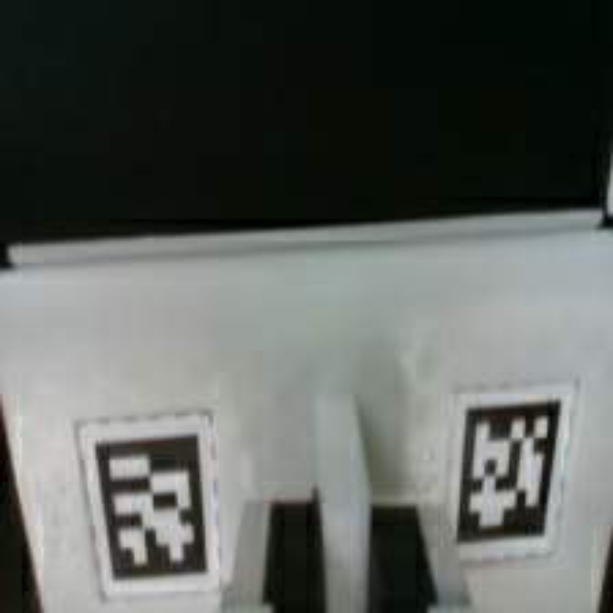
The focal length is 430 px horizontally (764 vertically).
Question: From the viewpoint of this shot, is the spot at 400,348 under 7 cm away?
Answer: No

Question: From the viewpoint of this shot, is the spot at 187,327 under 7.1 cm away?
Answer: No

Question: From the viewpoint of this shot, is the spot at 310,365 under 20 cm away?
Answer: Yes

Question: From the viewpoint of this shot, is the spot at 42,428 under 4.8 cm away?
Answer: No

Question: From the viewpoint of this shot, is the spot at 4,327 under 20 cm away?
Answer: Yes

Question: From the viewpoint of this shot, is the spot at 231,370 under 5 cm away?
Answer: No

